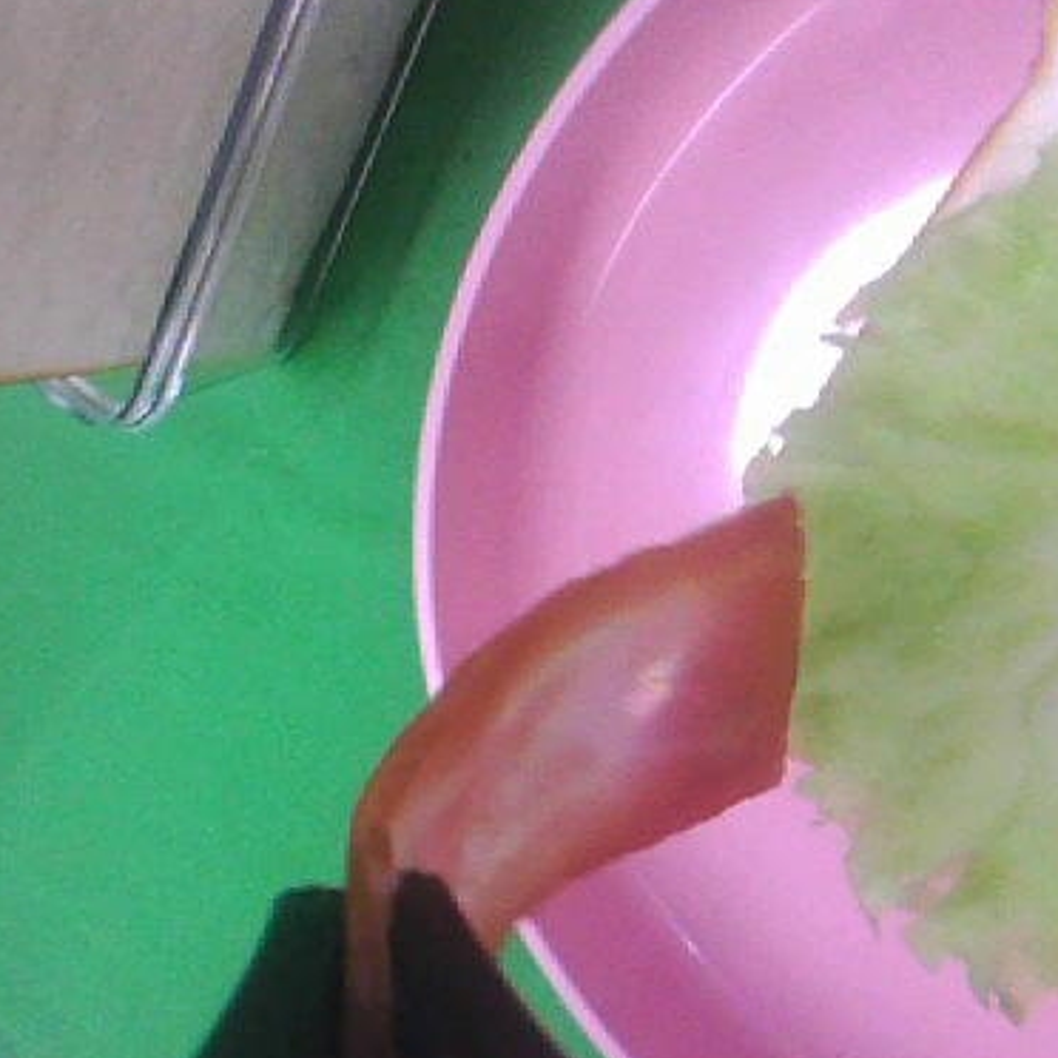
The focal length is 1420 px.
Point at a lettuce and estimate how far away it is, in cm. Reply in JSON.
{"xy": [1013, 467], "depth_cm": 17.4}
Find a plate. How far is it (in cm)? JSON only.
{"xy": [749, 143], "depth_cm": 19.6}
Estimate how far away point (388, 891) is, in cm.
11.4
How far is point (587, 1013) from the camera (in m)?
0.215
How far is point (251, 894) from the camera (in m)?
0.289
